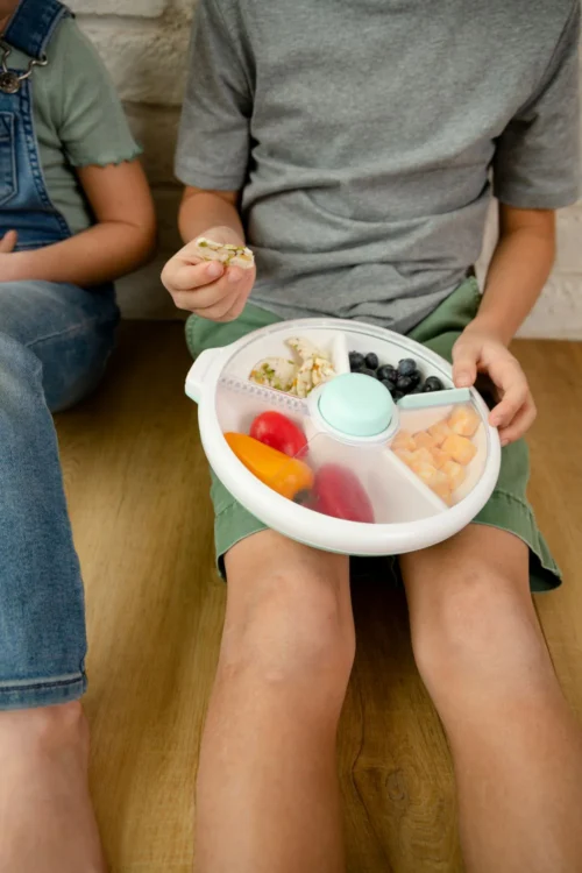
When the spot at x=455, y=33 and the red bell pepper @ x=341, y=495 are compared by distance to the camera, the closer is the red bell pepper @ x=341, y=495.
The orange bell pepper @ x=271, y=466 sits 62.7 cm from the camera.
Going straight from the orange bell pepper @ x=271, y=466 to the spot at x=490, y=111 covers 36.0 cm.
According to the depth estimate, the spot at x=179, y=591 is 79.9 cm from the camera.
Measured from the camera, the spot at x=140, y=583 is 80.2 cm away.
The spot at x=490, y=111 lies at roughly 74.6 cm from the camera.
